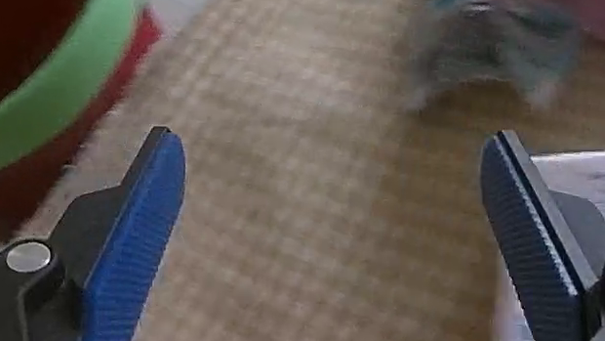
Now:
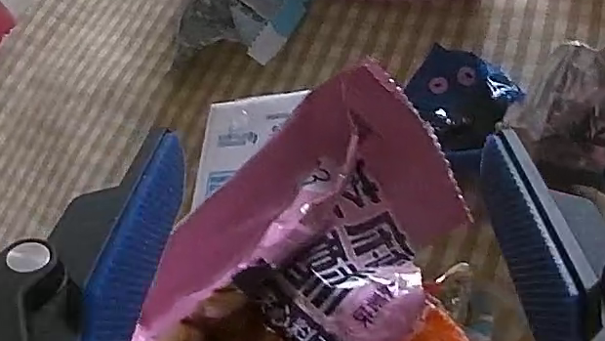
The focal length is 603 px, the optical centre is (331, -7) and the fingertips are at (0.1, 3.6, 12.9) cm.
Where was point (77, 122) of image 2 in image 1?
[284, 154]
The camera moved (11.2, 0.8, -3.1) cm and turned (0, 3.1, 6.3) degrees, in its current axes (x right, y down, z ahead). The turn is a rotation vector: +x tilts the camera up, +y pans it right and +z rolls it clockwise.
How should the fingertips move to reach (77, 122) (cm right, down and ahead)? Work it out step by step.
In image 1: (284, 154)
Lens distortion: too large to triangulate
Depth by eye ≈ 30.8 cm
Right of the camera ≈ -14.1 cm
Down from the camera ≈ 7.2 cm
From the fingertips = (right, down, depth) - fingertips = (-14.1, 7.2, 30.8) - (0.1, 3.6, 12.9) = (-14.2, 3.6, 17.9) cm
If I closed now, would that point be between the fingertips? no
